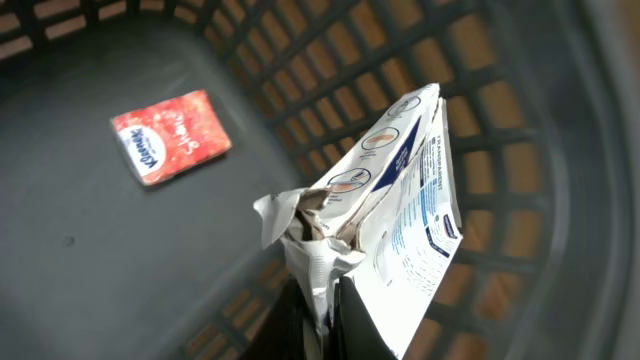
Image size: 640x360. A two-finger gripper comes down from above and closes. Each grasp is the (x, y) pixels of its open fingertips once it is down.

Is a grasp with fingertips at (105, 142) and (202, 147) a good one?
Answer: No

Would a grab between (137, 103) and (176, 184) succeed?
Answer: Yes

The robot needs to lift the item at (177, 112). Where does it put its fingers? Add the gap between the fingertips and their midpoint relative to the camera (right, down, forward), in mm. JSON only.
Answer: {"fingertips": [[153, 93], [198, 179]], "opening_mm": 76, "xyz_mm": [-116, -35, 260]}

